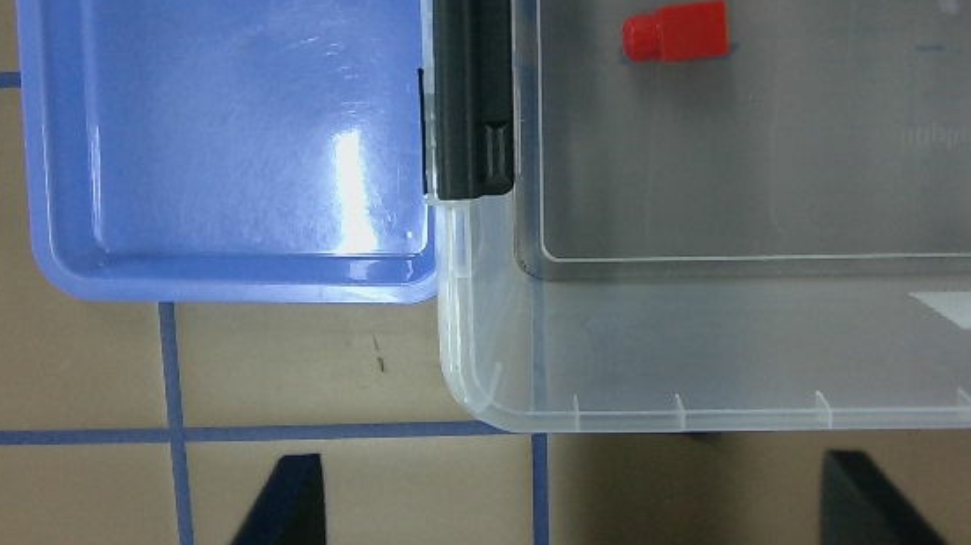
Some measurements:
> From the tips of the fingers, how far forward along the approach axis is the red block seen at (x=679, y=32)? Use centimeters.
About 31.3cm
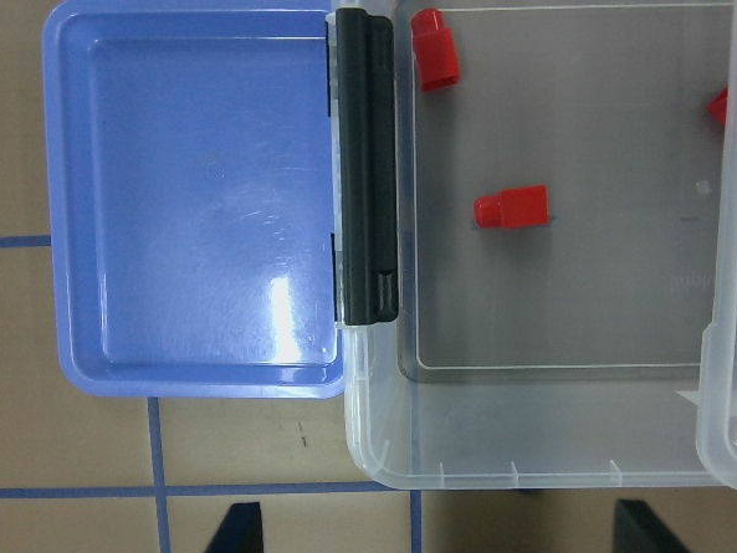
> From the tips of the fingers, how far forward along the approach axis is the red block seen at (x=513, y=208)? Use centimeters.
About 31.6cm
